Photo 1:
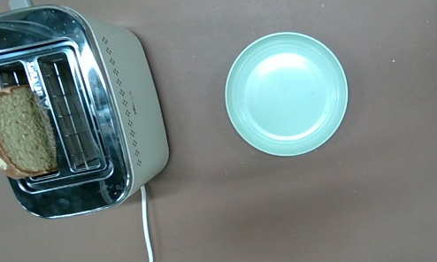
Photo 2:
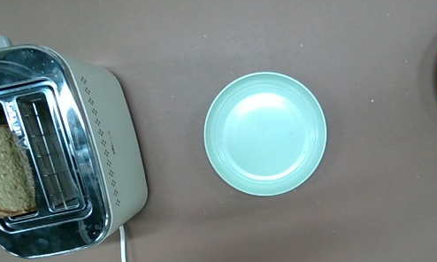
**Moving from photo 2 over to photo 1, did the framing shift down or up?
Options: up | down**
down

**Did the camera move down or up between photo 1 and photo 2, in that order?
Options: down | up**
up

